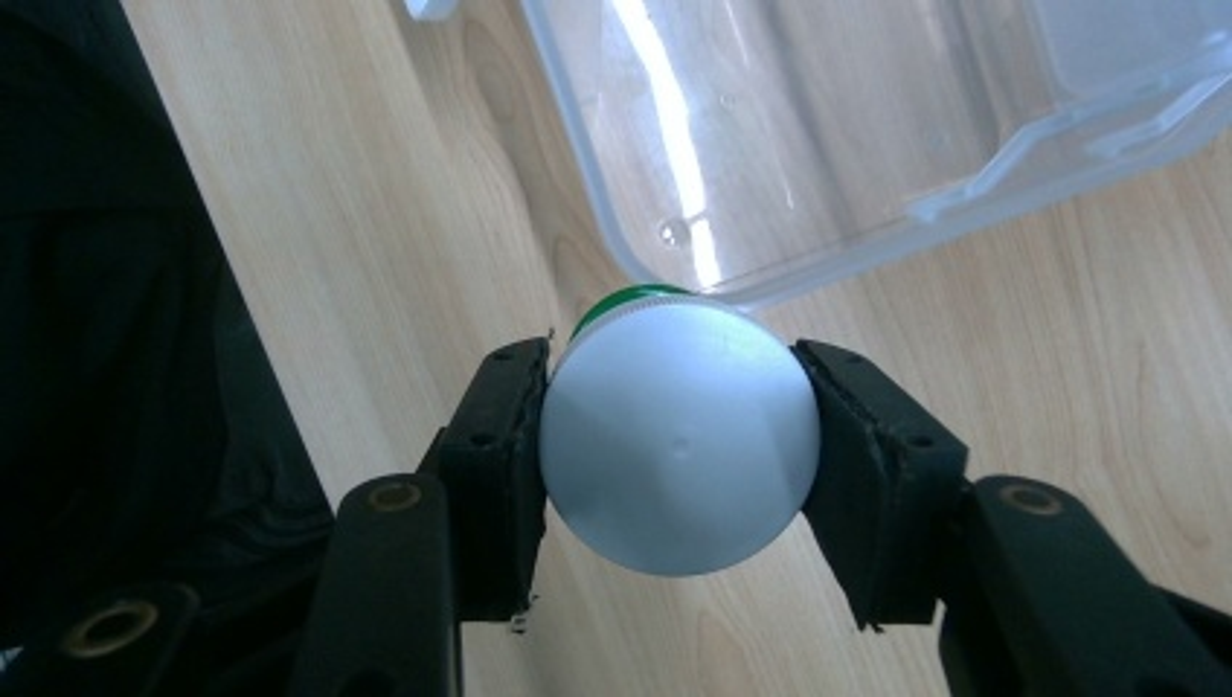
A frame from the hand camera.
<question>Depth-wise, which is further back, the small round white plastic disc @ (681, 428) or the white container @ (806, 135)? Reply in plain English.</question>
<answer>The white container sits farther back.</answer>
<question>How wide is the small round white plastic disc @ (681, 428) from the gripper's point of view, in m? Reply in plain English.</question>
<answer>Roughly 0.038 m.</answer>
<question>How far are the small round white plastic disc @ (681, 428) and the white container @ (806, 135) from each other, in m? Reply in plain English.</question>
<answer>About 0.223 m.</answer>
